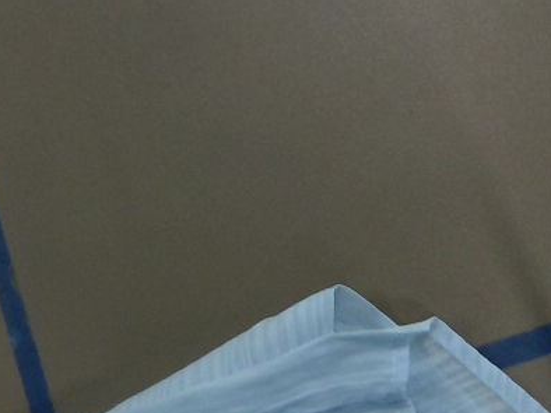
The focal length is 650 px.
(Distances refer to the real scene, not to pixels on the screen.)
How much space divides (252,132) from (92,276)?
85 millimetres

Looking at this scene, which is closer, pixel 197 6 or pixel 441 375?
pixel 441 375

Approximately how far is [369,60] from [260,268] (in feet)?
0.29

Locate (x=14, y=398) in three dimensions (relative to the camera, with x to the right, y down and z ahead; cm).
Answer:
(-10.3, 7.5, 25.3)

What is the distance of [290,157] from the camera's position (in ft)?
0.81

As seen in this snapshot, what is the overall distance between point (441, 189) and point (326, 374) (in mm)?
79

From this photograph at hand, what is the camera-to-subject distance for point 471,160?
238 mm

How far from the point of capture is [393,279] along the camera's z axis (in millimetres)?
237

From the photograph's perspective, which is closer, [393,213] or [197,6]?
[393,213]

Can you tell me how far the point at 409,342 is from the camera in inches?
9.11

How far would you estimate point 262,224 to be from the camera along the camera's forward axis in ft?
0.81

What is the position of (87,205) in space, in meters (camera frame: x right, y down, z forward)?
(-0.075, -0.001, 0.257)

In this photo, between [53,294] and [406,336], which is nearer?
[406,336]

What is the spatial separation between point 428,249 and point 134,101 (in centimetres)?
12.9

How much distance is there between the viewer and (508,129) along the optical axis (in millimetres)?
237

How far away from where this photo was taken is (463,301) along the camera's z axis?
23.3 centimetres

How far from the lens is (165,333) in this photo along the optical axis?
247 mm

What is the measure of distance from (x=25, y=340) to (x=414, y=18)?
0.20 m

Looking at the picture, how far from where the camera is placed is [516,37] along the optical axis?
0.785 feet

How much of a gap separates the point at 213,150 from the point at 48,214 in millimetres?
72

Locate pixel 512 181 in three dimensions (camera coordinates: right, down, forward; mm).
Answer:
(85, -9, 235)
